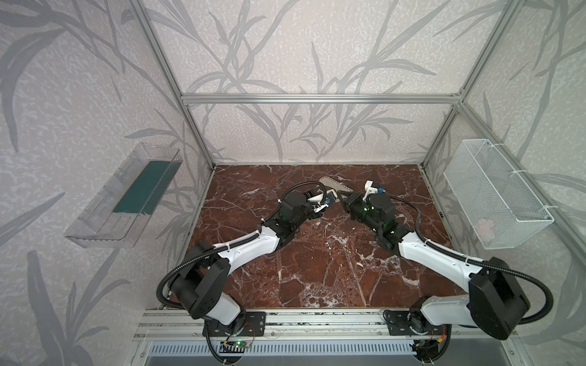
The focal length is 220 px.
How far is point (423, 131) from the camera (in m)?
1.13
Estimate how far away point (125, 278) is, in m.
0.70
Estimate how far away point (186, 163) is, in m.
1.06
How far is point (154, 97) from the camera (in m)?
0.83
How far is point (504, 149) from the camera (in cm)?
76.7
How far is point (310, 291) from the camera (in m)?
0.82
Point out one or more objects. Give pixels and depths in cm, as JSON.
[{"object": "aluminium base rail", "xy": [294, 332], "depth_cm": 74.5}, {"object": "white wire mesh basket", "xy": [510, 216], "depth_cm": 61.6}]
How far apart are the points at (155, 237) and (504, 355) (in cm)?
125.0
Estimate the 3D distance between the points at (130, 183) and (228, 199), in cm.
42.7
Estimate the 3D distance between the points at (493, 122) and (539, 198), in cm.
33.8
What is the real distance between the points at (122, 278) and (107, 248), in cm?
12.2
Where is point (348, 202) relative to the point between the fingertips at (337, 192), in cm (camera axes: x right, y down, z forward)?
1.9, 2.9, -10.3
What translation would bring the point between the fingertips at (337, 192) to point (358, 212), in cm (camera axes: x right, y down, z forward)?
5.2, 5.9, -9.8
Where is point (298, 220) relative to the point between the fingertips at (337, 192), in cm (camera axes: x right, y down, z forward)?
-13.7, 8.0, -11.7
